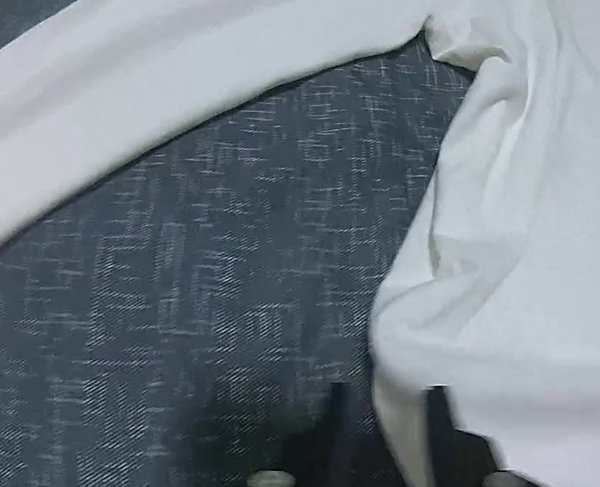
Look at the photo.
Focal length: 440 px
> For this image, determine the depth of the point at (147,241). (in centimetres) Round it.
18 centimetres
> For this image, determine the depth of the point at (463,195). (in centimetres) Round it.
19 centimetres
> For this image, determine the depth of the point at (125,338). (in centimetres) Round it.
16 centimetres
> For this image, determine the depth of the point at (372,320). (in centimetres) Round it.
17 centimetres
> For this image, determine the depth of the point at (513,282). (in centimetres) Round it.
18 centimetres
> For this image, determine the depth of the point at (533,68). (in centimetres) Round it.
24 centimetres
